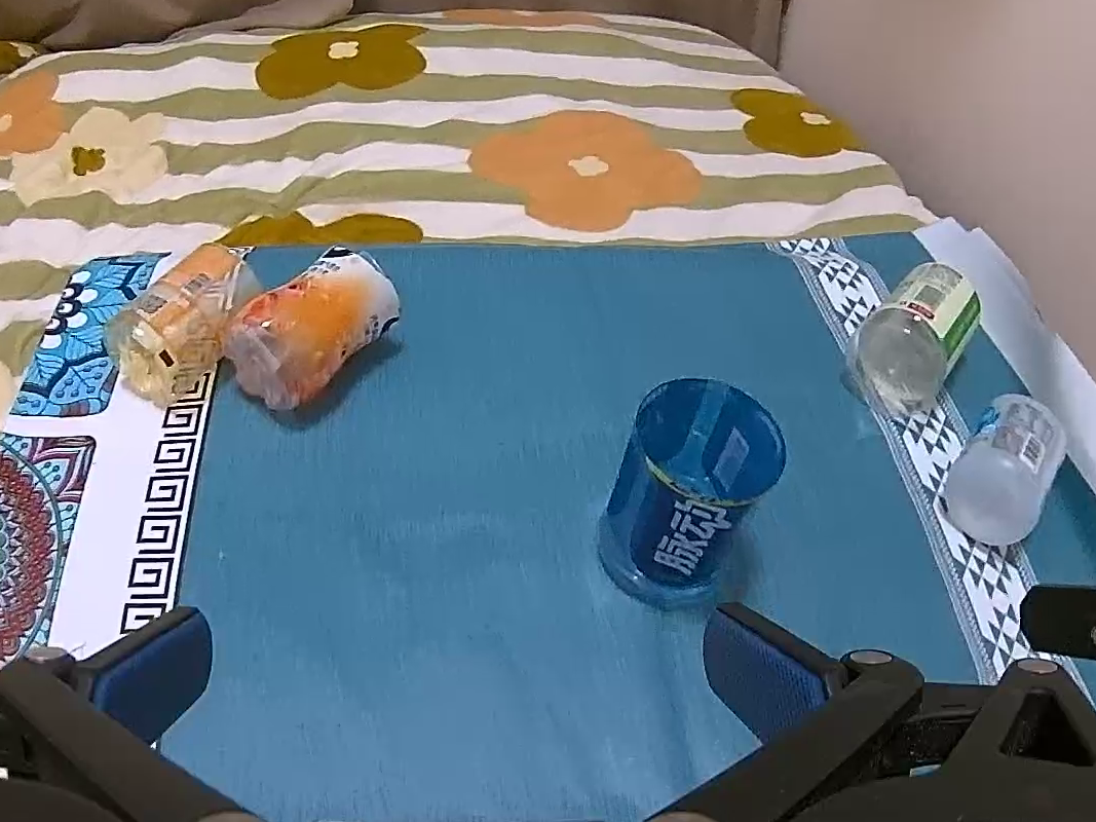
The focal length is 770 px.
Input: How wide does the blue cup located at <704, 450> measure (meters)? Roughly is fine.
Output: 0.05 meters
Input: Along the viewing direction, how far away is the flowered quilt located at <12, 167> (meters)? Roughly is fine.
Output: 0.95 meters
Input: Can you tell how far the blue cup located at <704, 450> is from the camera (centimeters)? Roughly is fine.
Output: 34 centimeters
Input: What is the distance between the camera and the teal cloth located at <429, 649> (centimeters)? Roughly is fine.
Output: 33 centimeters
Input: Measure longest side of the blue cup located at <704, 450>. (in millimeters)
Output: 103 millimeters
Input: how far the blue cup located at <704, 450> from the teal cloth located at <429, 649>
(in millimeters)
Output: 154 millimeters
